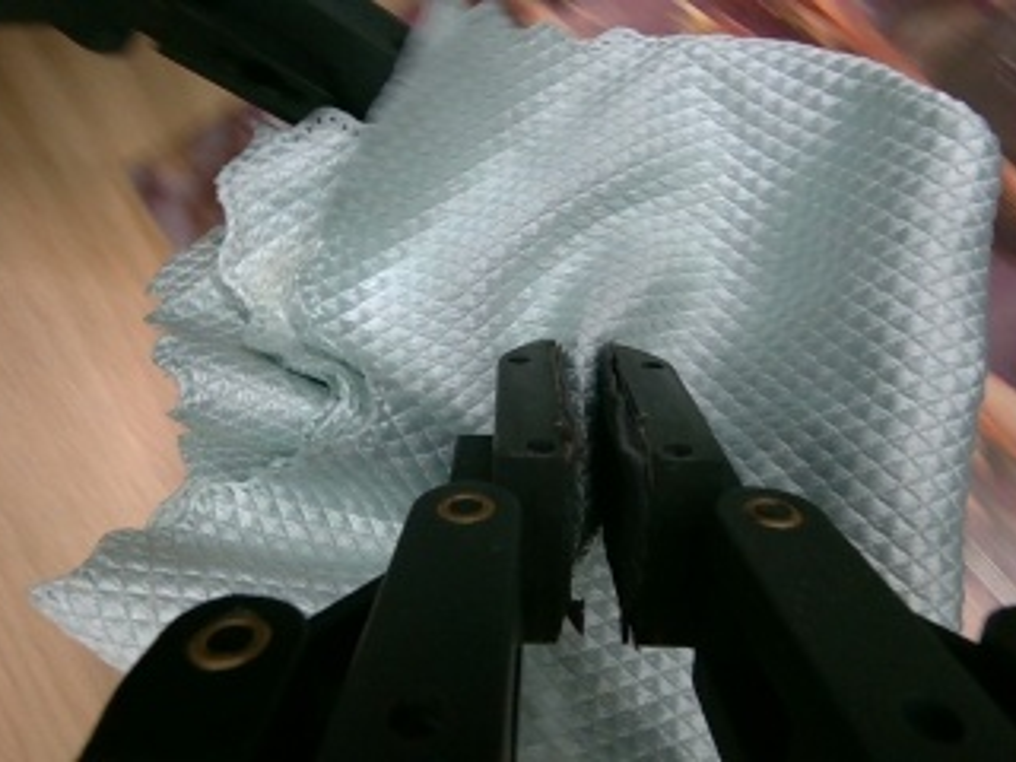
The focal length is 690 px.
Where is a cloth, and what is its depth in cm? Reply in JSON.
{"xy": [738, 239], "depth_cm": 10.3}
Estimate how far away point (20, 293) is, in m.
0.123
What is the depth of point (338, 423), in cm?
9.9
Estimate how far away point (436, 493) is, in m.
0.068
